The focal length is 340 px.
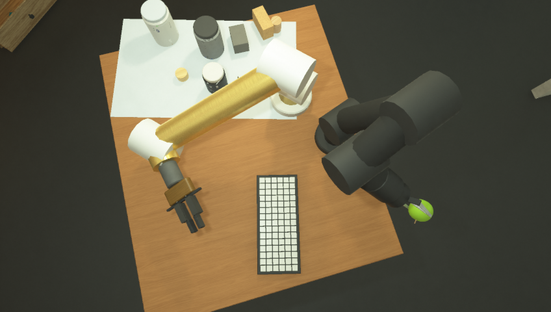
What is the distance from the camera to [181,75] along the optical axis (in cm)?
114.5

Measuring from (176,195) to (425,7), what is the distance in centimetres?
214.3

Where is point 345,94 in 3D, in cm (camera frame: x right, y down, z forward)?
(24.0, -21.1, 116.6)

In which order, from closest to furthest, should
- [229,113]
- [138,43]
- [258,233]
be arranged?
[229,113] < [258,233] < [138,43]

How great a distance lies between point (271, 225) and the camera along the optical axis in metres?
1.043

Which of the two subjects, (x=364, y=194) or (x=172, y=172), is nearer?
(x=172, y=172)

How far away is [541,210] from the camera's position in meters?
1.950

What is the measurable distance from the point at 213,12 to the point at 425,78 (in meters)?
1.939

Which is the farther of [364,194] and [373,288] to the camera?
[373,288]

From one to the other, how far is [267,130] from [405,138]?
574 millimetres

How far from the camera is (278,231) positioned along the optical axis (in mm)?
1039

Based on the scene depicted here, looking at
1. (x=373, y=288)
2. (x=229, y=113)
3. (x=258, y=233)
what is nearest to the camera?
(x=229, y=113)

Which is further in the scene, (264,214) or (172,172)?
(264,214)

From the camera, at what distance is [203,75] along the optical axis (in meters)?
1.063

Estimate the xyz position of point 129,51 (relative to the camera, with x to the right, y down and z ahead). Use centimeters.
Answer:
(-51.4, -36.7, 119.3)

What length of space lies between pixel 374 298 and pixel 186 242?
4.039 ft

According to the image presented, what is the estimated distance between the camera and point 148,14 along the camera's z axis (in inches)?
41.70

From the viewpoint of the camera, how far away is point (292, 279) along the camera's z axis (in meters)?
1.019

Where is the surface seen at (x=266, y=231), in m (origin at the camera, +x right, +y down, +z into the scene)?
(-0.027, 0.229, 1.036)

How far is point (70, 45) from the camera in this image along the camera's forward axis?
2.160 m

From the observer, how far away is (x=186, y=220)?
0.925 meters

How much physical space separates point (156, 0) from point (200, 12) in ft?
4.104

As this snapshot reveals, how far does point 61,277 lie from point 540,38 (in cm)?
324.4
